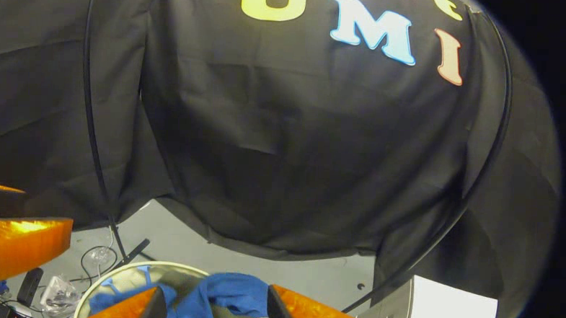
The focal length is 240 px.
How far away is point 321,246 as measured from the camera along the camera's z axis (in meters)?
1.21

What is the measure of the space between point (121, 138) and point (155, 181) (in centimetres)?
36.2

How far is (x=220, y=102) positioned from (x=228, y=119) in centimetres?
8.9

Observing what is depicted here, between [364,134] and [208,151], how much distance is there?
0.69 metres

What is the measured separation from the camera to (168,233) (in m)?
1.19

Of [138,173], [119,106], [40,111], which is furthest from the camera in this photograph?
[138,173]

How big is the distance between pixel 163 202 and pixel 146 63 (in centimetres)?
94.4

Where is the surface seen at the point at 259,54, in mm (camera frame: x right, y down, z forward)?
(-62, -475, 844)

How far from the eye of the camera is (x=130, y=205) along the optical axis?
1164 mm

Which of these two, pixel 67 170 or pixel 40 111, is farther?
pixel 67 170

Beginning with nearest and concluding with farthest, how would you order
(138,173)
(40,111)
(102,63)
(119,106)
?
1. (40,111)
2. (102,63)
3. (119,106)
4. (138,173)

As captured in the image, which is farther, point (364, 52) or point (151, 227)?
point (151, 227)

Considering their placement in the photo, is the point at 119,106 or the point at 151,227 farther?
the point at 151,227

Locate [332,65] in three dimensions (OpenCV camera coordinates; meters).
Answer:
(0.210, -0.401, 0.819)

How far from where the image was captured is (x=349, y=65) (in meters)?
0.81

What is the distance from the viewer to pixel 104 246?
917 mm

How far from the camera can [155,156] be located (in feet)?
3.67

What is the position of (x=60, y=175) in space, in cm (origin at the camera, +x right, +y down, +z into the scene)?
(-102.1, 5.1, 70.8)

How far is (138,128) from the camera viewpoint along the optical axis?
40.10 inches

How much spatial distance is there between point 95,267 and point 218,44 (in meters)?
1.41

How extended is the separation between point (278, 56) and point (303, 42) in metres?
0.12

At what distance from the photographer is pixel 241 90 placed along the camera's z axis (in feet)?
2.99

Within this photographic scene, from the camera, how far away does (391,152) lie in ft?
3.06
